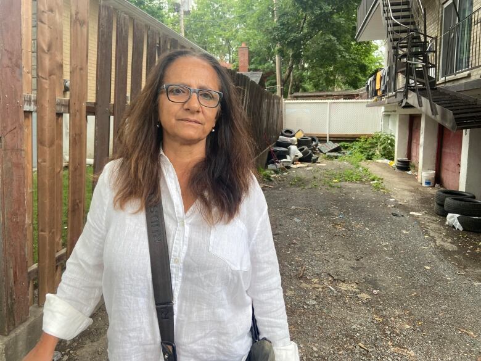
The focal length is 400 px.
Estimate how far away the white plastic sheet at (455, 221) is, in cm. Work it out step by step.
Endpoints: (455, 213), (455, 229)
Actual size ≈ 26.4 cm
Size in pixels = 229 − 213 = 16 px
Depth = focal length × actual size / size in pixels = 400 × 26.4 / 16 = 660.0 cm
